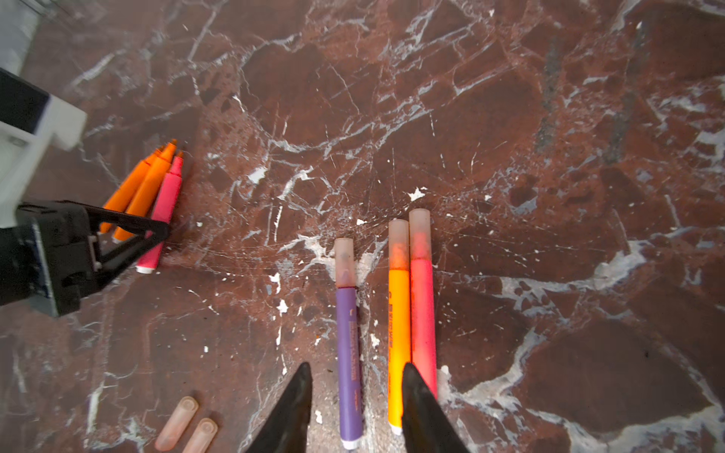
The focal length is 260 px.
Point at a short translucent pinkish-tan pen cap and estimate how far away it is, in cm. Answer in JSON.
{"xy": [187, 406], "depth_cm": 21.5}
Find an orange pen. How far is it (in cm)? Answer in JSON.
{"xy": [144, 197], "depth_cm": 28.0}
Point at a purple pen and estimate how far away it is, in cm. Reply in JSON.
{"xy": [348, 353], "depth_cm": 18.1}
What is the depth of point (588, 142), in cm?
18.0
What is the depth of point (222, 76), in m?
0.303
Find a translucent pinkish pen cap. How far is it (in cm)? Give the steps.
Position in the image: (343, 242)
Edges: (344, 238), (346, 287)
Apparent span = sqrt((346 - 344)^2 + (287 - 238)^2) = 49 px
True span: about 3.6 cm
Depth = focal length * true span / apparent span = 260 * 3.6 / 49 = 19.1 cm
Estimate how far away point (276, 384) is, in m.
0.205
